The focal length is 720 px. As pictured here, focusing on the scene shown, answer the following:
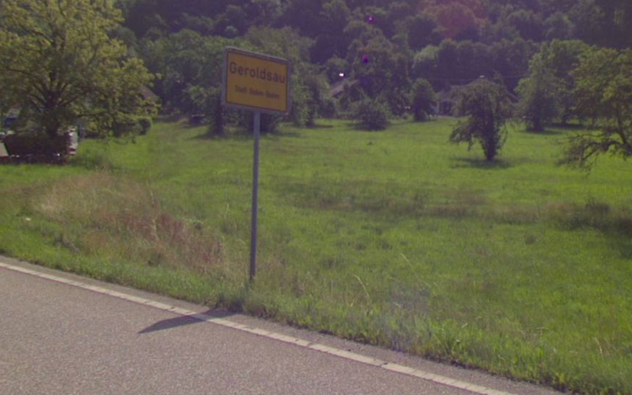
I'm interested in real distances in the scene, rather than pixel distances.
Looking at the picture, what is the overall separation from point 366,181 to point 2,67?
66.0ft

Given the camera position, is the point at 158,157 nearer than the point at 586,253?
No

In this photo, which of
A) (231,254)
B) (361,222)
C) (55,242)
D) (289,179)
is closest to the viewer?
(55,242)

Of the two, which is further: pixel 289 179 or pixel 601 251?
pixel 289 179

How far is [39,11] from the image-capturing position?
42119mm

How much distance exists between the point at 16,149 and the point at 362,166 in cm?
2074

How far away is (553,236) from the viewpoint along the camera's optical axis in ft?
78.6

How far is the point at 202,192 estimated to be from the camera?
3375 centimetres

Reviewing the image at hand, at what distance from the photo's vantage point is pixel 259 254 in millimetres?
20444

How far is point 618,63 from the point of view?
2560cm

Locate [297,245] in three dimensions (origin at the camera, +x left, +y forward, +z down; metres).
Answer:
(0.55, 22.25, 1.39)

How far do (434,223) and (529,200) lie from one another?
7245 mm

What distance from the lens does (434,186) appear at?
120 feet

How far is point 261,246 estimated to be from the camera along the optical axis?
21.6 metres

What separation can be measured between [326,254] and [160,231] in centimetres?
646

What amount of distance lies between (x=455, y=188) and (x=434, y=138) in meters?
42.9

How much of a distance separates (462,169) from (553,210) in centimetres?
1615

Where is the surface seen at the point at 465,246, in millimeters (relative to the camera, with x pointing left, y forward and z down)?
(-4615, 22196, 1462)

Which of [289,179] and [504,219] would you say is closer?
[504,219]

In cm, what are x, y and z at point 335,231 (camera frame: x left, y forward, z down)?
(-68, 2419, 108)

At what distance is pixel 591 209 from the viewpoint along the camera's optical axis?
27989 millimetres

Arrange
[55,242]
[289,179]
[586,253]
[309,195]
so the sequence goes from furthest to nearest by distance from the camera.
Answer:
[289,179]
[309,195]
[586,253]
[55,242]

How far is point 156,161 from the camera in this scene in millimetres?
47209
